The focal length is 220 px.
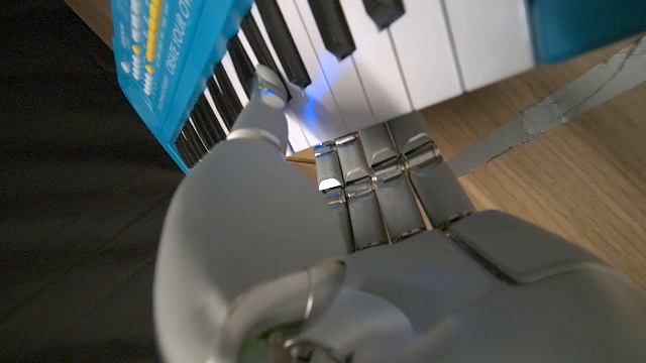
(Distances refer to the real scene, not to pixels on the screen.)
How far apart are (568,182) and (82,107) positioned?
1.00 metres

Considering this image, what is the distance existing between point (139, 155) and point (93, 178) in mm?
115

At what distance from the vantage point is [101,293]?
53.6 centimetres

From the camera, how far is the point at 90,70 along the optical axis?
66.6 cm

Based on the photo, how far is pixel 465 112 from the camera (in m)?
0.17

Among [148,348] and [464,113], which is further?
[148,348]

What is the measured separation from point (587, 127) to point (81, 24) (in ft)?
3.81

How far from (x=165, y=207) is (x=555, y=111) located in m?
0.77

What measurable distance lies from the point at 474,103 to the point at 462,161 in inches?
1.76

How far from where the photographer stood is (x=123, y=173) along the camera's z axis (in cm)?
61.8

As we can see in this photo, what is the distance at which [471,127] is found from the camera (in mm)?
174

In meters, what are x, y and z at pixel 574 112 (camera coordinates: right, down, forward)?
(0.146, -0.043, 0.130)

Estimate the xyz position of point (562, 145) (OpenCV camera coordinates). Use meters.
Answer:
(0.151, -0.027, 0.142)

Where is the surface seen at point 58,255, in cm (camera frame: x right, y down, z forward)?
(-62.9, 13.7, 52.9)

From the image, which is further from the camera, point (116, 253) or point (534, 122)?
point (116, 253)

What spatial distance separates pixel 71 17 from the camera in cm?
69.4

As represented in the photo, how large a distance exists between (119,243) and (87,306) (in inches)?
5.38

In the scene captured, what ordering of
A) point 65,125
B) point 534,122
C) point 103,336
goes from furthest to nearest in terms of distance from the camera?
1. point 65,125
2. point 103,336
3. point 534,122

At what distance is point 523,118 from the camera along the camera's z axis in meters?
0.15

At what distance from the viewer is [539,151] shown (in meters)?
0.15

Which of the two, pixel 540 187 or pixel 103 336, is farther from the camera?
pixel 103 336

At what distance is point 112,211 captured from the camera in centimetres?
58.7

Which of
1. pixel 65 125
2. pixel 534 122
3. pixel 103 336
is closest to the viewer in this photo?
pixel 534 122
